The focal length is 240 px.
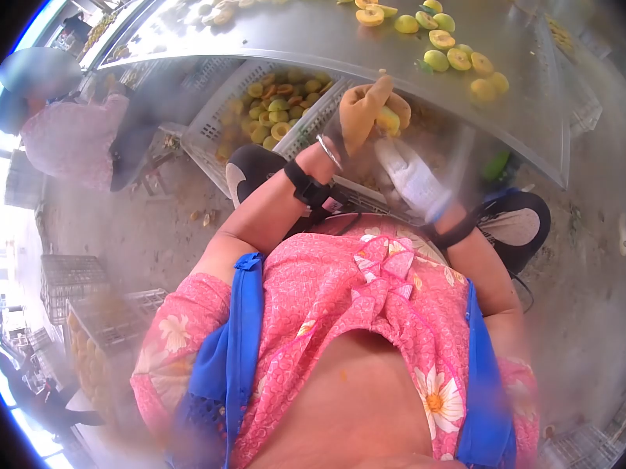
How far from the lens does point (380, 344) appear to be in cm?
17.3

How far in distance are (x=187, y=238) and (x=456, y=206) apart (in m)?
1.133

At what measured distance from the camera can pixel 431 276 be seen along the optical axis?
0.796 feet

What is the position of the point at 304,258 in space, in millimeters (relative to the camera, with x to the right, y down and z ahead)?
(-9, 23, 238)

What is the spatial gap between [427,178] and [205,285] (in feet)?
0.980

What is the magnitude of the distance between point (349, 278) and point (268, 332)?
0.093 m

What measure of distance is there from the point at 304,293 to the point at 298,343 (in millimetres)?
64

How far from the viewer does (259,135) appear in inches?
26.60

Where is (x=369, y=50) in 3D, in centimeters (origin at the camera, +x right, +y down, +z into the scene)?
(12.5, -44.2, 43.5)

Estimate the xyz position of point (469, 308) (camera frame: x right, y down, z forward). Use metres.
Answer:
(0.158, 0.077, 0.198)

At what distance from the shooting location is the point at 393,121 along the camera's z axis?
0.973ft

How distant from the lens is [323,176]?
1.093 ft

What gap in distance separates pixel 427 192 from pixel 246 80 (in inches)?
29.28

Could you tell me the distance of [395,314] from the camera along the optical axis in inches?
7.61

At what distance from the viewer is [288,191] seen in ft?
1.054

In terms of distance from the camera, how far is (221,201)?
91.7 centimetres

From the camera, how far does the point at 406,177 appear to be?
29.2cm
